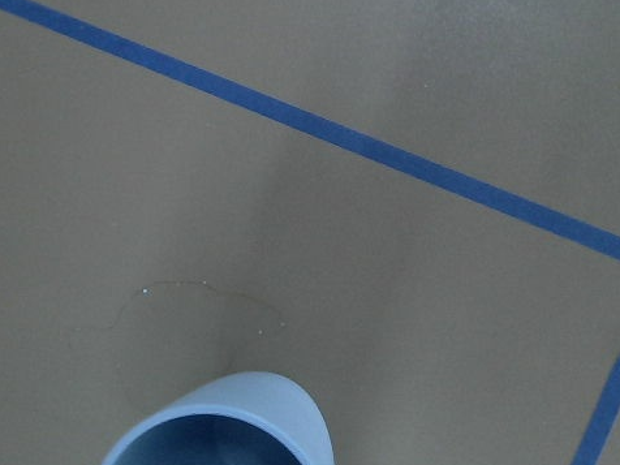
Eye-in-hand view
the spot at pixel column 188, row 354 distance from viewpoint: 297 mm
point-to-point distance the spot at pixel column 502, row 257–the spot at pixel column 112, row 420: 206 mm
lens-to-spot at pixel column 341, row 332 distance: 290 mm
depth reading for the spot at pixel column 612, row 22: 278 mm
